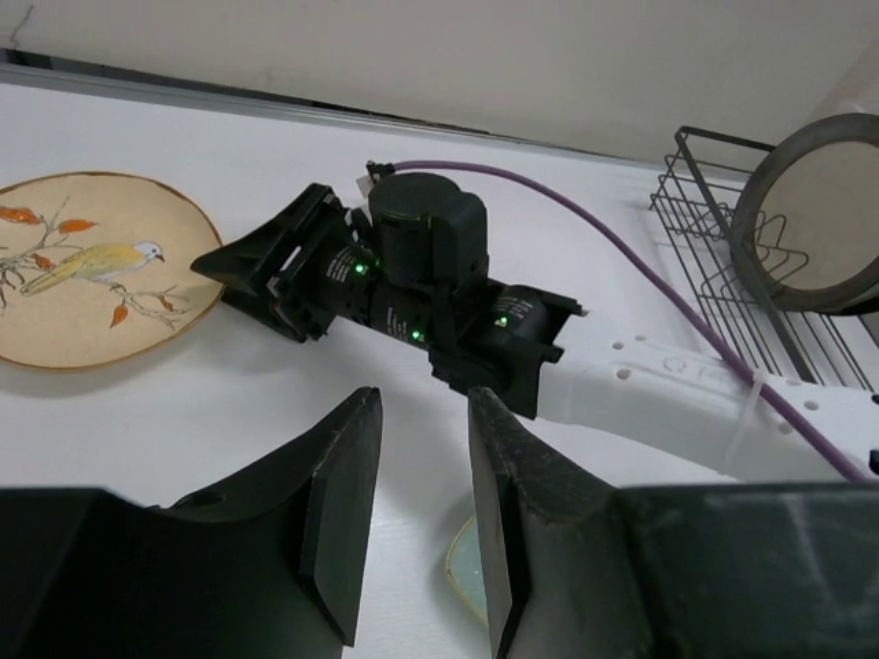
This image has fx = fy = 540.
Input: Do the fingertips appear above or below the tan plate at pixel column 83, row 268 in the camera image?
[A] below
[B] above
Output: A
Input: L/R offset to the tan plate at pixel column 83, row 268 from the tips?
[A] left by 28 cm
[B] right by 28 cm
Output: A
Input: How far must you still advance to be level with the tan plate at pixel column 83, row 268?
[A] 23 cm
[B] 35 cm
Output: A
